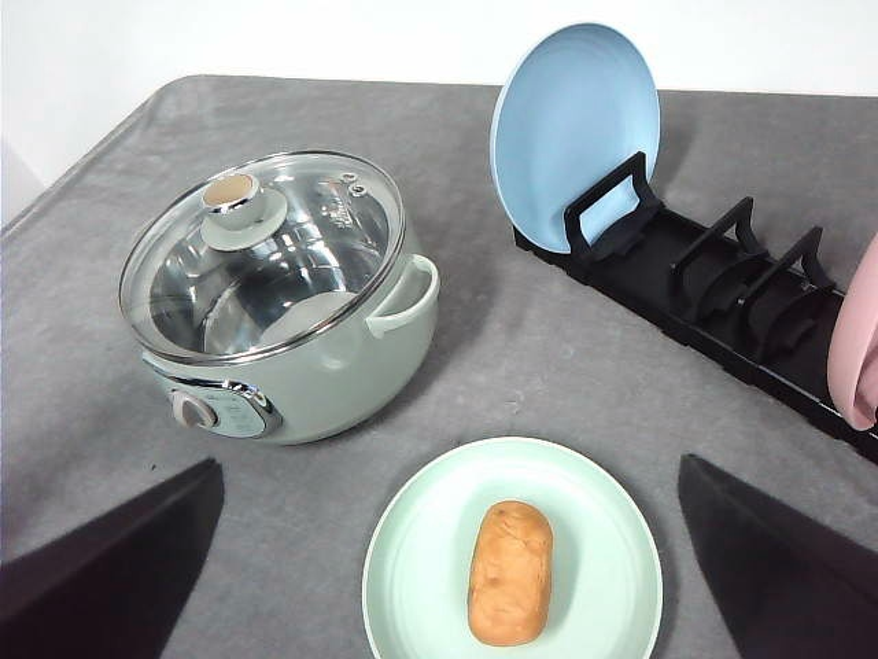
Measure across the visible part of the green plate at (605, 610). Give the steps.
True size ≈ 19.6 cm
Opposite edges: (369, 547), (655, 547)
Apparent size = 655 - 369 = 286 px
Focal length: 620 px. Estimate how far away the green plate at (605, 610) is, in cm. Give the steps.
Distance from the camera = focal length × true size / apparent size = 620 × 19.6 / 286 = 42.5 cm
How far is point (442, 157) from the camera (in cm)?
76.9
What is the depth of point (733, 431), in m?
0.477
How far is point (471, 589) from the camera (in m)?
0.397
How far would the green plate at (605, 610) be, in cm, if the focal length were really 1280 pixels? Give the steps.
Distance from the camera = focal length × true size / apparent size = 1280 × 19.6 / 286 = 87.7 cm
